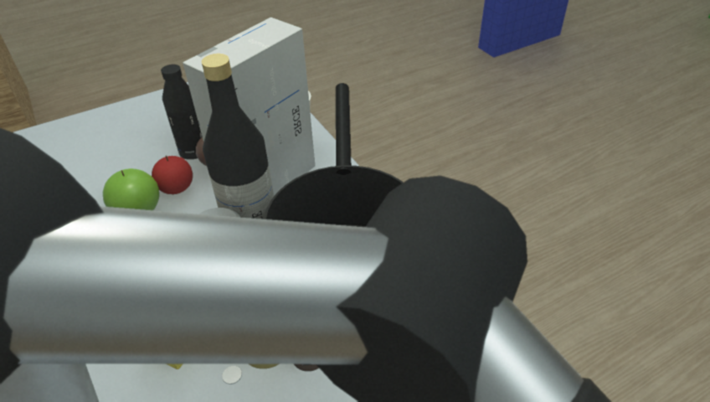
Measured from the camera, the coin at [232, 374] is 66 cm away.
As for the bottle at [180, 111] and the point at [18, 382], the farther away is the bottle at [180, 111].
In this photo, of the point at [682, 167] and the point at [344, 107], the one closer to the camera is the point at [344, 107].
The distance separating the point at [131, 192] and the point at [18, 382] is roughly 62 cm.
